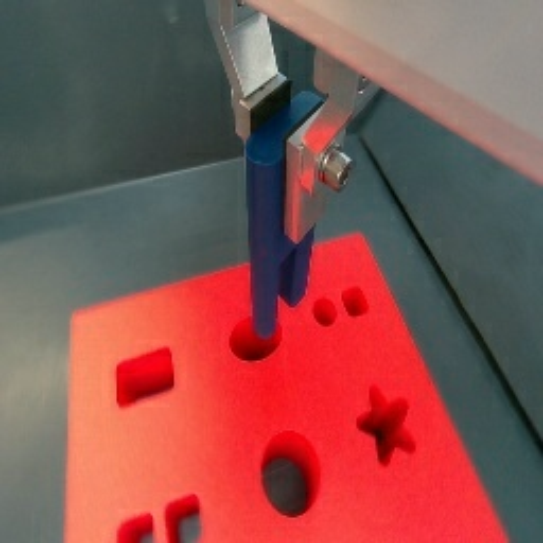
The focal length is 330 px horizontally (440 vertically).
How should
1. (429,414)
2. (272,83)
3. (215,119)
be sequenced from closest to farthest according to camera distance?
1. (272,83)
2. (429,414)
3. (215,119)

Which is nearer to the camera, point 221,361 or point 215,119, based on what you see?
point 221,361

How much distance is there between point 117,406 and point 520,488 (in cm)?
29.0

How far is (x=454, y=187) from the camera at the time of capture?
12.89 inches

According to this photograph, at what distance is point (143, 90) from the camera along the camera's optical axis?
323mm

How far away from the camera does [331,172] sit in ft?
0.368

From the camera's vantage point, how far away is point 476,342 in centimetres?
29.9

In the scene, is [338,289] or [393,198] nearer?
[338,289]

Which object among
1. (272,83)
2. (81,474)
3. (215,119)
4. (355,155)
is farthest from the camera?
(355,155)

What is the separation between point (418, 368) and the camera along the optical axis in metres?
0.229

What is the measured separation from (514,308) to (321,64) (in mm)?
271

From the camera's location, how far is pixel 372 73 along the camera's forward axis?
74 millimetres

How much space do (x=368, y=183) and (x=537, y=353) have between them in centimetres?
20.3

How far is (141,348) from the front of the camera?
0.723ft

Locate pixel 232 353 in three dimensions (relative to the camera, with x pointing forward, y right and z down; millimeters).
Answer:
(224, -22, 42)

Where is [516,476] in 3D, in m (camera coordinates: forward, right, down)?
(0.248, 0.190, 0.116)

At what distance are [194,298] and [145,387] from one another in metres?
0.060

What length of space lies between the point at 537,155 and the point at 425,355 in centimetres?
25.7

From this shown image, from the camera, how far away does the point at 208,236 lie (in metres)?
0.333

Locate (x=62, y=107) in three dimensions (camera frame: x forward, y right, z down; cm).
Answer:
(30.4, -18.8, -11.4)

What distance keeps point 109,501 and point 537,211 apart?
1.169 ft

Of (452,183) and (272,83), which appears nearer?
(272,83)

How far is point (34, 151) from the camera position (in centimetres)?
31.4
